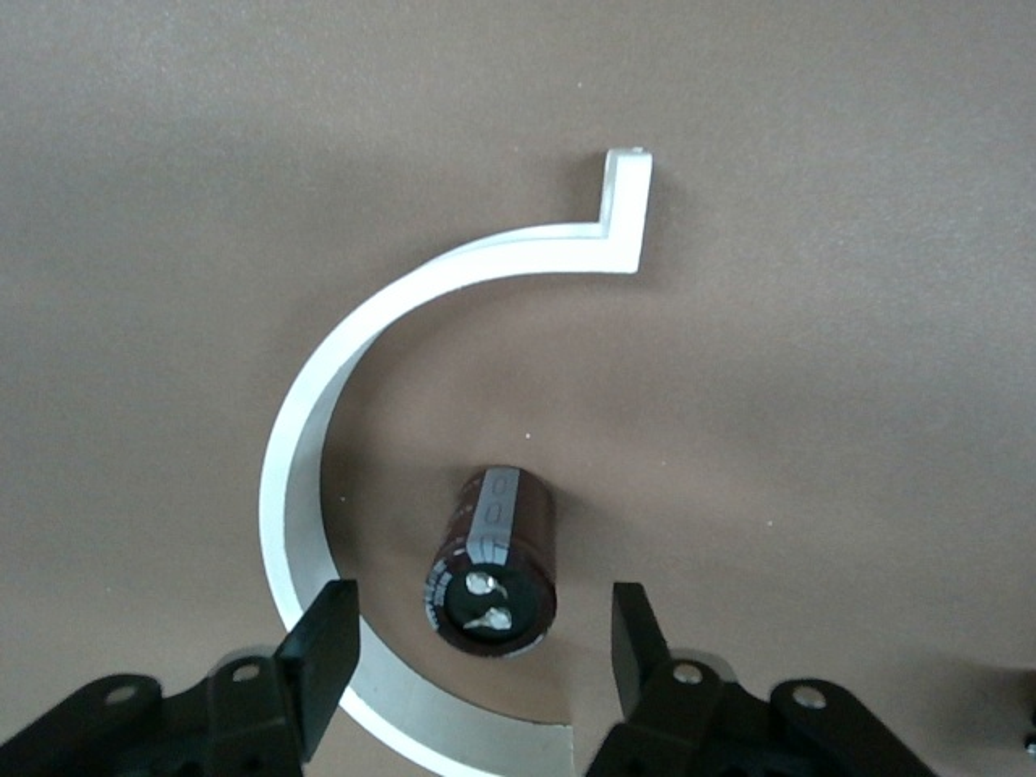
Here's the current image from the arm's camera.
### I want to know how far the small dark cylindrical capacitor at 491,598 is from the camera. Give it in m. Answer in a sentence.
The distance between the lens and the small dark cylindrical capacitor at 491,598 is 0.136 m.

### how big is the small dark cylindrical capacitor at 491,598 lengthwise
Give it in m. Answer in a sentence.
The object referred to as the small dark cylindrical capacitor at 491,598 is roughly 0.048 m long.

### If I'm looking through this camera, how far away is the curved white plastic bracket at 447,735? Give it in m. Answer in a sentence.
Looking through the camera, the curved white plastic bracket at 447,735 is about 0.185 m away.

### need width of the small dark cylindrical capacitor at 491,598
Give it in m. Answer in a sentence.
A gripper closing on the small dark cylindrical capacitor at 491,598 needs an opening of about 0.027 m.

### How far are the curved white plastic bracket at 447,735 and the small dark cylindrical capacitor at 491,598 from each other? Give it in m. Answer in a sentence.
The 3D distance between the curved white plastic bracket at 447,735 and the small dark cylindrical capacitor at 491,598 comes to 0.076 m.

